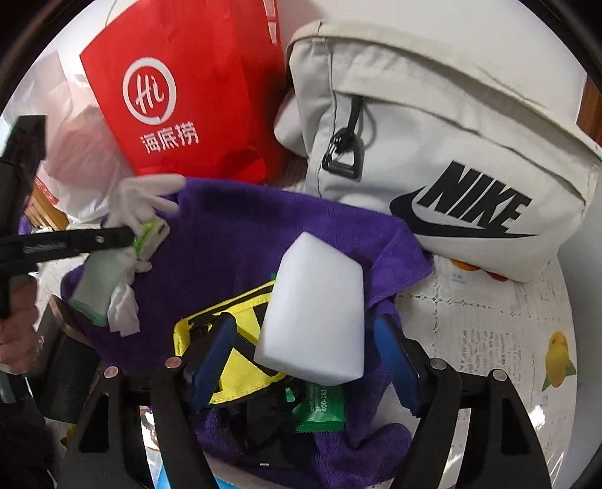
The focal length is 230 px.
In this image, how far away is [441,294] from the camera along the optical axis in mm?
176

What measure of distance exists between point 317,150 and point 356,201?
5.4cm

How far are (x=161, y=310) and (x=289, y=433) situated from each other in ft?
0.51

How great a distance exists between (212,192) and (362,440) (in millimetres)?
258

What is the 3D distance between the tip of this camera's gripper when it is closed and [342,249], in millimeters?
82

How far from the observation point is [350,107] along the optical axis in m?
0.14

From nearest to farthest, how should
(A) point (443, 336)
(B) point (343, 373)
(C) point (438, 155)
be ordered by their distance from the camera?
1. (B) point (343, 373)
2. (C) point (438, 155)
3. (A) point (443, 336)

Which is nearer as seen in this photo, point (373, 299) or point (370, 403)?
point (370, 403)

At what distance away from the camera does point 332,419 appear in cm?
11.2

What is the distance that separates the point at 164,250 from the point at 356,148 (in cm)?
21.8

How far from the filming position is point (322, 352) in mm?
107

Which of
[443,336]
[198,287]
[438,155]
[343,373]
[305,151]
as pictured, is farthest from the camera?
[305,151]

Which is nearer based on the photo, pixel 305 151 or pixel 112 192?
pixel 112 192

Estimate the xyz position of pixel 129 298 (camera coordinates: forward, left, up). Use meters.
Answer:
(0.177, 0.174, -0.042)

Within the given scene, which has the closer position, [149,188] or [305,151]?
[149,188]

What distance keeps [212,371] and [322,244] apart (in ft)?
0.32

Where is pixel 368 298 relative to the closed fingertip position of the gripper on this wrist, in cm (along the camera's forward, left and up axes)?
(2.0, -4.0, 0.8)

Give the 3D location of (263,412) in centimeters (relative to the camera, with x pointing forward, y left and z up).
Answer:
(11.6, 2.6, -9.5)

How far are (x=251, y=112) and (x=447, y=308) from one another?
0.25 meters

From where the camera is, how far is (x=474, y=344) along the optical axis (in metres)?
0.15

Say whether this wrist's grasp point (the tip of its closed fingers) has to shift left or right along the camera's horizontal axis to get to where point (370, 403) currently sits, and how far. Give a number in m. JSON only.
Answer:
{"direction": "right", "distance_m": 0.036}

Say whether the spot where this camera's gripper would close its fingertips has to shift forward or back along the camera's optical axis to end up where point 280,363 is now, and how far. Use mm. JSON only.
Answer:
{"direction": "back", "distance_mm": 28}

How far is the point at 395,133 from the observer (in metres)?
0.13

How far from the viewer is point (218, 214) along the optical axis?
24.0 centimetres

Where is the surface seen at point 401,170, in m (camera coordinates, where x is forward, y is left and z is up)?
(0.145, -0.067, 0.060)

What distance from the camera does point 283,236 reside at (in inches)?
8.50

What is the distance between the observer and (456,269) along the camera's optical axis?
188 mm
